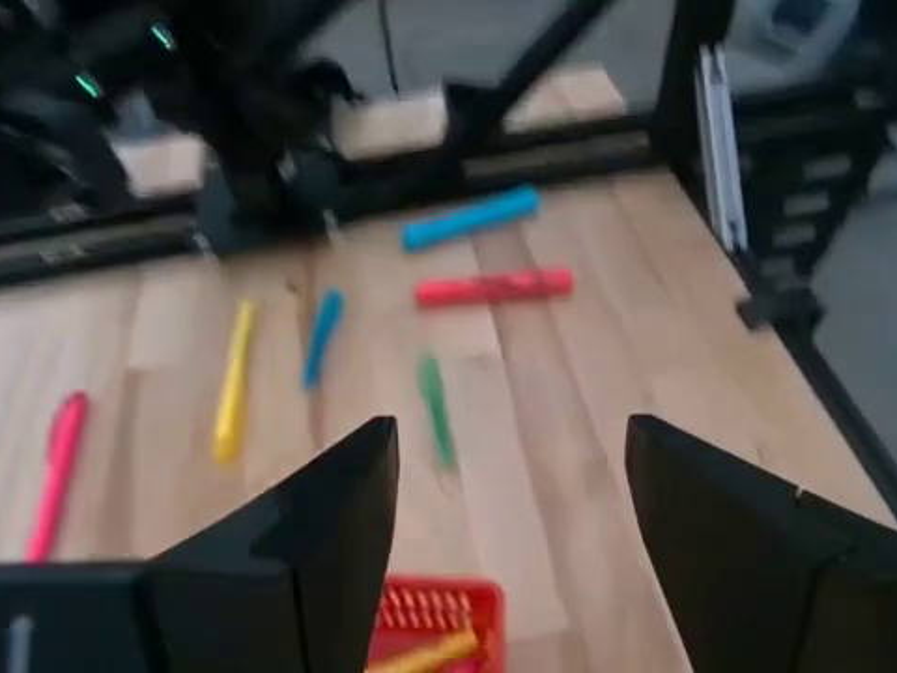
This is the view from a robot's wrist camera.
Relative to the hand, does the green marker @ column 430, row 371 fall on the left or right? Format: JSON
=> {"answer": "left"}
Required end-effector translation to the red basket @ column 430, row 606? Answer in centimeters. Format: JSON Count left and down and forward as positive.
=> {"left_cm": 2.7, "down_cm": 17.4, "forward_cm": 14.3}
Which way is the pink marker @ column 73, row 410 from the fingertips, left or right, and how far? Answer in centimeters. Format: JSON Use signs: + is left.
=> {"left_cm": 28.6}
the blue marker @ column 518, row 202 less than 80 centimeters from the end effector fingertips
Format: JSON
=> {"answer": true}
How far does the arm still need to advance before the fingertips are even with the green marker @ column 430, row 371? Answer in centimeters. Format: JSON
=> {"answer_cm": 30.2}
